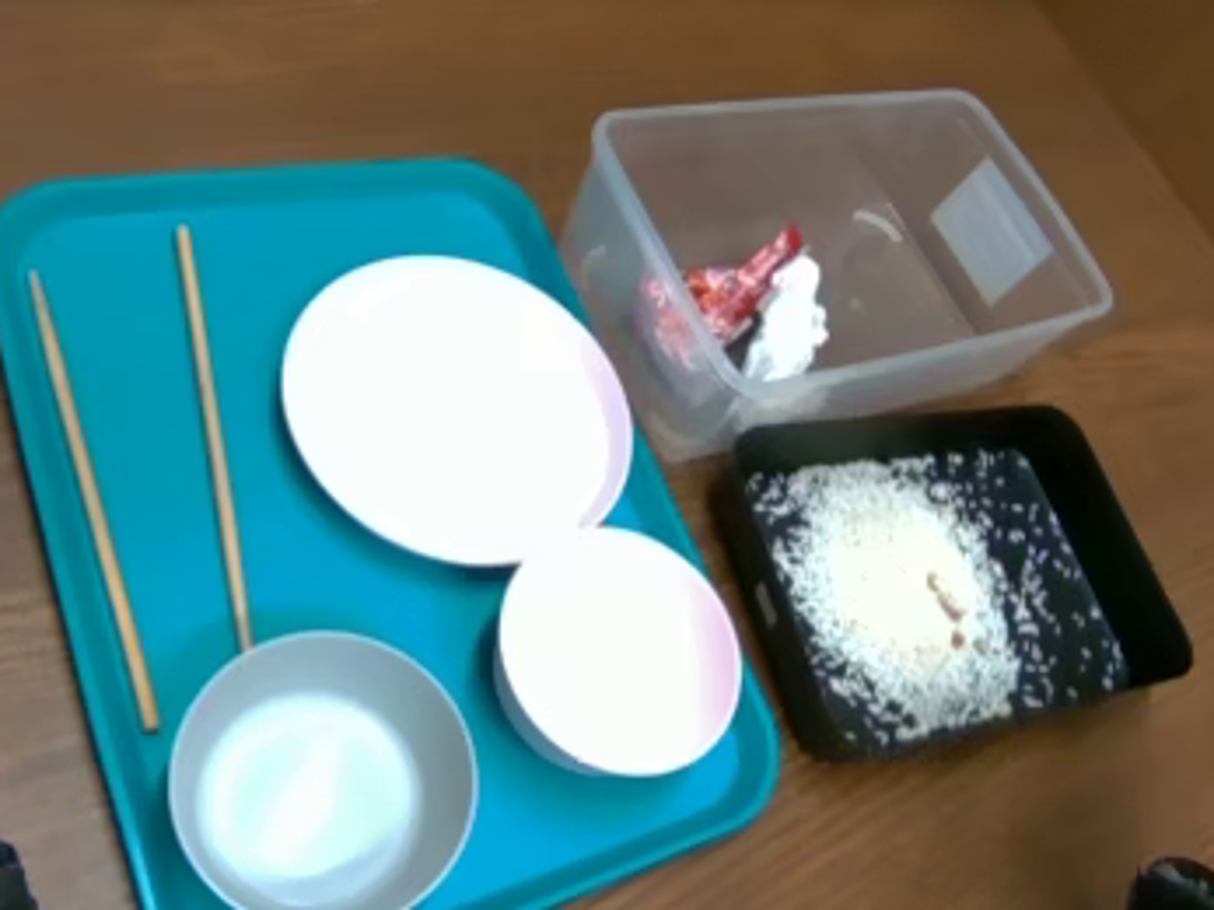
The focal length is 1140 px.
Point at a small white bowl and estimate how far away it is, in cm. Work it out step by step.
Location: (620, 649)
Edges: (619, 530), (619, 775)
Apparent span = 775 - 530 = 245 px
Actual span ~ 11.5 cm
Depth = focal length * actual span / apparent span = 1140 * 11.5 / 245 = 53.5 cm
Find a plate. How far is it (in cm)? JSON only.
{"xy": [456, 411], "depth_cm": 59.8}
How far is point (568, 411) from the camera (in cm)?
61.9
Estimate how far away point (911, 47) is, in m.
0.940
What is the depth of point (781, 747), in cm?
58.1
